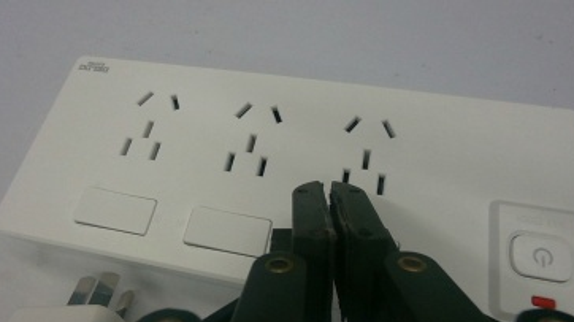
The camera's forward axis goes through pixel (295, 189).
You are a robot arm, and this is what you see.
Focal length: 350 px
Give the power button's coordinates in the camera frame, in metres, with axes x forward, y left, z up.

0.109, -0.078, -0.021

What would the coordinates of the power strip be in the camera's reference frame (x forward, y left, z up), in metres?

0.135, 0.047, 0.015

